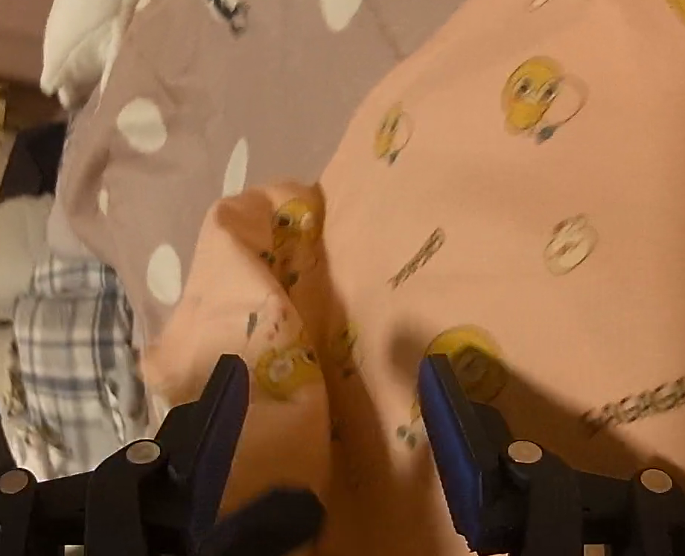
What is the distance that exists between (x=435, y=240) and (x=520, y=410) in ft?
0.21

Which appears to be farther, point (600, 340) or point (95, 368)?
point (95, 368)

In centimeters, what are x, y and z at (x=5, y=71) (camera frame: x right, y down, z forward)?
(-118.3, -70.2, 116.8)

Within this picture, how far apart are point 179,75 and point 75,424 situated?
2.424 ft

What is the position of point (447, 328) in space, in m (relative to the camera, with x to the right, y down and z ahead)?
(0.033, 0.016, 0.141)

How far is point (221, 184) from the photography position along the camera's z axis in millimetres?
429

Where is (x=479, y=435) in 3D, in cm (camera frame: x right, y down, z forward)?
(2.9, 3.4, 9.1)

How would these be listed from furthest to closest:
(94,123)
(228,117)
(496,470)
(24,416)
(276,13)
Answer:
(24,416)
(94,123)
(228,117)
(276,13)
(496,470)

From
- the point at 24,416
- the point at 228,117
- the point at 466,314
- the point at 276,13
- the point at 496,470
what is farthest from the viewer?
the point at 24,416

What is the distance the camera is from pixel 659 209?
3.48 inches

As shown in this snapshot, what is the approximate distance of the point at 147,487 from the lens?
0.07 meters

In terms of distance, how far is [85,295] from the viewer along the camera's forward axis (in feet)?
3.07

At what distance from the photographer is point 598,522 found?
70 millimetres

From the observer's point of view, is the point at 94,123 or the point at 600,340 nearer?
the point at 600,340

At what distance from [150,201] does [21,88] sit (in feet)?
4.29

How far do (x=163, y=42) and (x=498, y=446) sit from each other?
0.52m

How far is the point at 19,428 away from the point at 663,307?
110.6 cm

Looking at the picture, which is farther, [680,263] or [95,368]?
[95,368]

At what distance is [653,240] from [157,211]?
542 mm

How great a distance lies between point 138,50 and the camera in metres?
0.46

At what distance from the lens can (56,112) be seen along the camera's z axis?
1.40 meters

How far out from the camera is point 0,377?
3.254ft

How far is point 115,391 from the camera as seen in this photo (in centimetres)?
79.1
